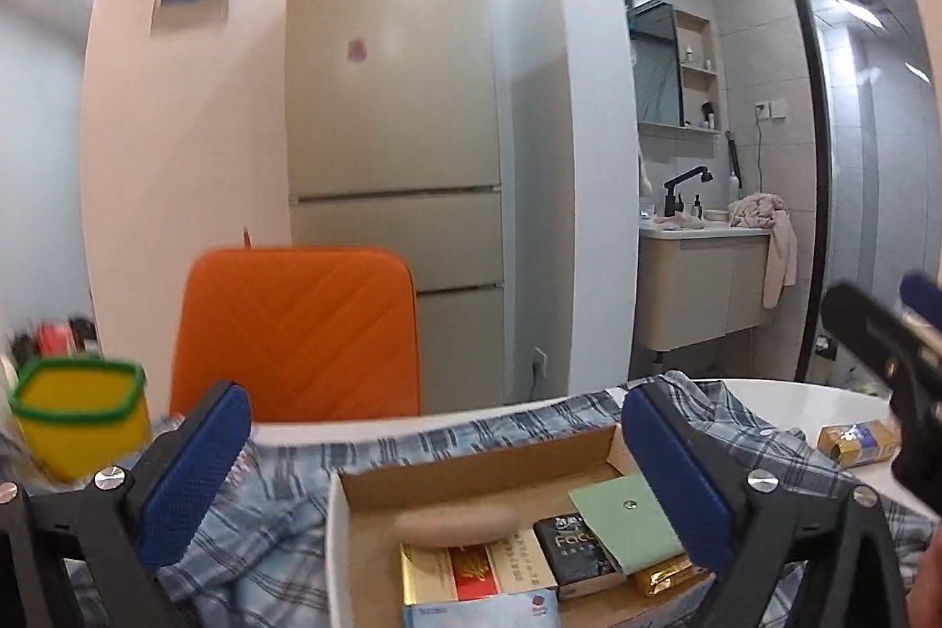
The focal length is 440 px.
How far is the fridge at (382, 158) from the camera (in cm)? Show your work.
Physical size ≈ 51.7 cm
Opposite edges: (288, 163), (498, 153)
Size in the image = sqrt((498 - 288)^2 + (163 - 153)^2) = 210 px
Depth = focal length * physical size / size in the image = 440 * 51.7 / 210 = 108.3 cm
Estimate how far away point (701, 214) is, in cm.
178.3
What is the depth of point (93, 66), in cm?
124.1
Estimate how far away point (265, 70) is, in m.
1.401
